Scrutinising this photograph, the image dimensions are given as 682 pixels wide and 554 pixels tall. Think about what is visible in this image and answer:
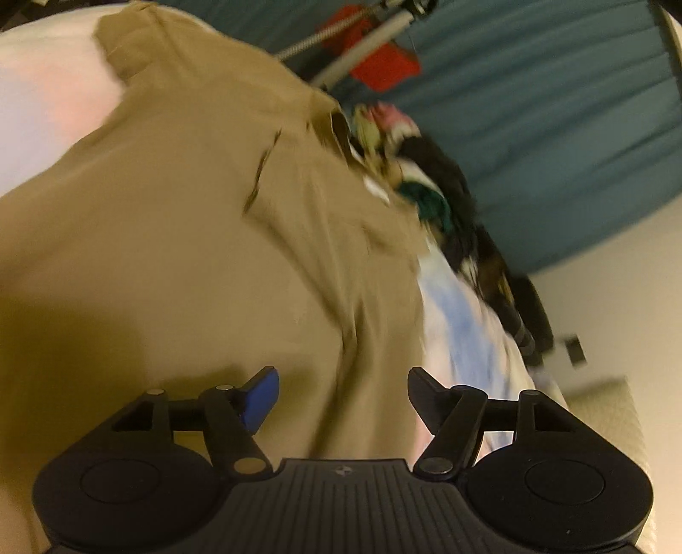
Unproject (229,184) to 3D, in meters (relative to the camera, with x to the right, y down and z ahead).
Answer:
(-0.091, -0.088, 0.230)

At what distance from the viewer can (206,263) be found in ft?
0.629

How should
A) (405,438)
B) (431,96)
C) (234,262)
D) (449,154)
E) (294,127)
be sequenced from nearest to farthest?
1. (234,262)
2. (405,438)
3. (294,127)
4. (431,96)
5. (449,154)

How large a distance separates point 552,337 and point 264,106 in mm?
1788

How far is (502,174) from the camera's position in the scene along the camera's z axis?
138.7cm

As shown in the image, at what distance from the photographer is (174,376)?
150 millimetres

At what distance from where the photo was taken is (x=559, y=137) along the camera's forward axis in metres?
1.166

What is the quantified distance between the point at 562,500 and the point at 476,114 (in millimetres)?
1557

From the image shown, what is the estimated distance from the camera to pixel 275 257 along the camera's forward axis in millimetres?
245

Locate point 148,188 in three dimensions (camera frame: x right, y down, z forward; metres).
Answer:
(-0.126, -0.069, 0.169)

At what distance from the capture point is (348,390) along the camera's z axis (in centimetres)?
24.7

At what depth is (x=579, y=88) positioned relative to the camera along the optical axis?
3.120 ft

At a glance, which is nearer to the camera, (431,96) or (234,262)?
(234,262)

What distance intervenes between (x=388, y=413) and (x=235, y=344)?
0.157 metres

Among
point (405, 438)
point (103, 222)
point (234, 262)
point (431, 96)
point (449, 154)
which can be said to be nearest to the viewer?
point (103, 222)

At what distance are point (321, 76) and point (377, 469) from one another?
0.965 meters

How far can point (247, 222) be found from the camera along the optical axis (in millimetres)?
234

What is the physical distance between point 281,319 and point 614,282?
200.8 cm

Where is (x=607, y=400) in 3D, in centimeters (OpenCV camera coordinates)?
(128.7, 51.5, 109.4)

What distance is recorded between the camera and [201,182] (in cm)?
20.9

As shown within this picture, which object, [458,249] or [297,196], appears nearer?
[297,196]

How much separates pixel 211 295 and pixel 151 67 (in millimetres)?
201
